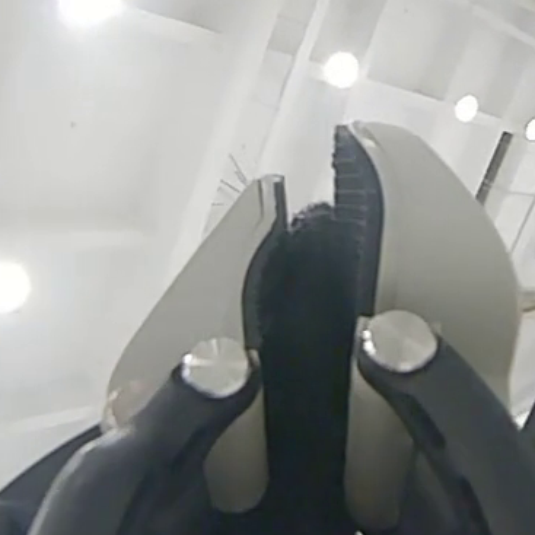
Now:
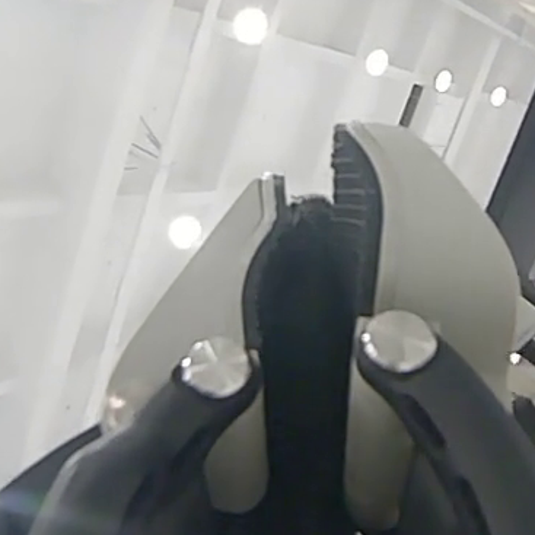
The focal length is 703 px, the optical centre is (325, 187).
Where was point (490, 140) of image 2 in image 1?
out of view
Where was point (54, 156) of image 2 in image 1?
[152, 188]
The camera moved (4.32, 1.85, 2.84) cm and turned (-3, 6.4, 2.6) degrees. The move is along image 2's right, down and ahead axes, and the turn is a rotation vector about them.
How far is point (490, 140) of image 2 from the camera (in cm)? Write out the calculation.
Same point in image 1: out of view, so can't triangulate
Depth by eye: about 614.7 cm
